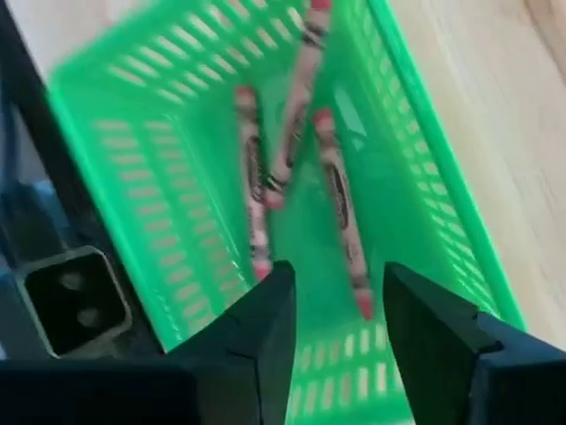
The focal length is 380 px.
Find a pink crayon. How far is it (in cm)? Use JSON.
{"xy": [331, 159], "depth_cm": 15.5}
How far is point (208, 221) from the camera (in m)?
0.17
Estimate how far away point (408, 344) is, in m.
0.09
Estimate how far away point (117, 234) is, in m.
0.13
